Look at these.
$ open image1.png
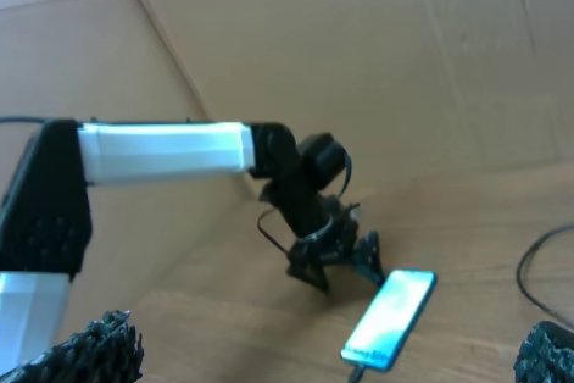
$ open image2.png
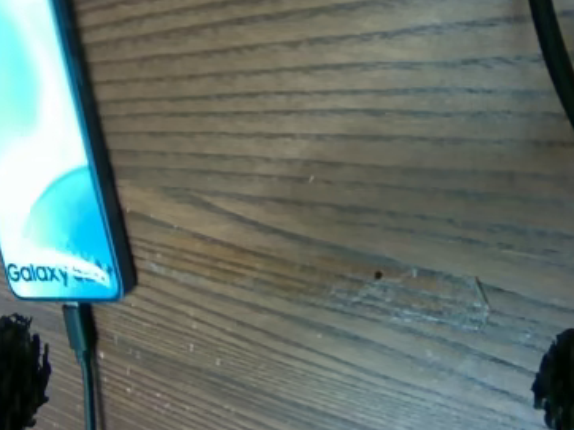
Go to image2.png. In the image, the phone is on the left.
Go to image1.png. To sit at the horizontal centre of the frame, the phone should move left.
